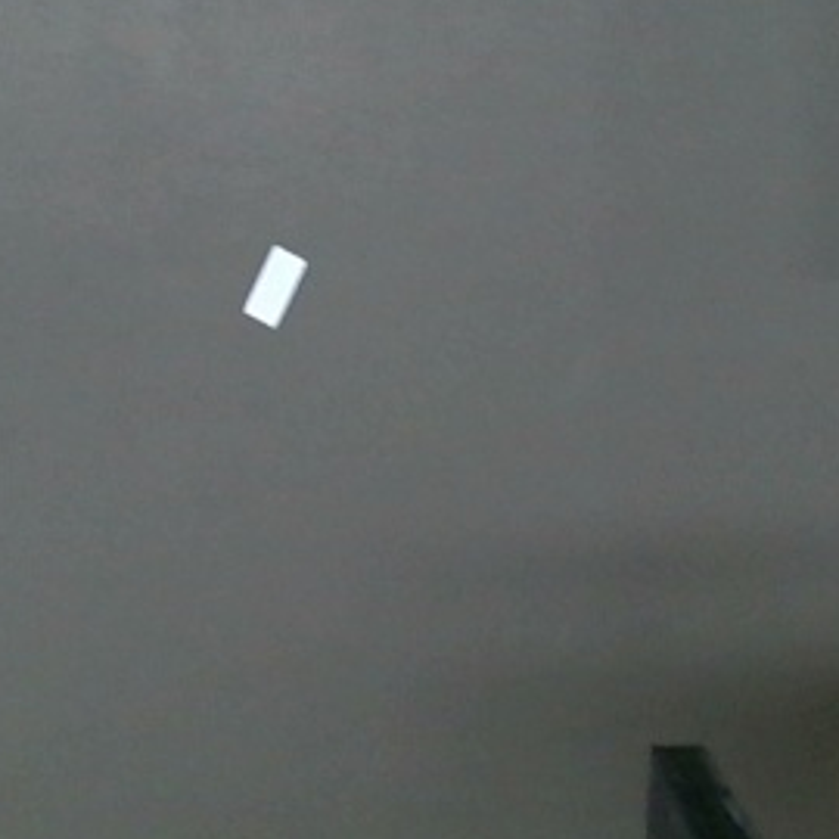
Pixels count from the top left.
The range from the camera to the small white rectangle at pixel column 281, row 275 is 60.1 centimeters.
